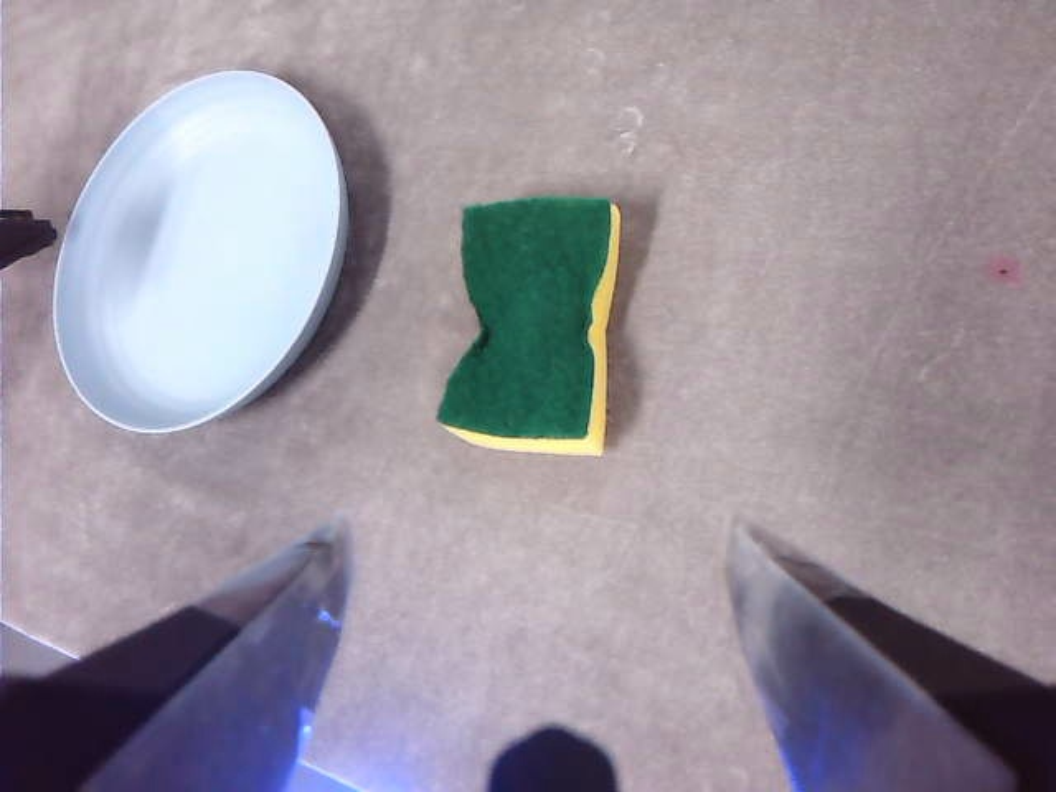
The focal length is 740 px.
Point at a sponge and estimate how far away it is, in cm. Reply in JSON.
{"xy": [532, 324], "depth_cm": 29.9}
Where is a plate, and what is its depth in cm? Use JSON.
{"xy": [198, 248], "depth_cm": 42.5}
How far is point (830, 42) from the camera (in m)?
0.306
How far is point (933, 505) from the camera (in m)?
0.259
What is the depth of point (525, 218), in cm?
30.6
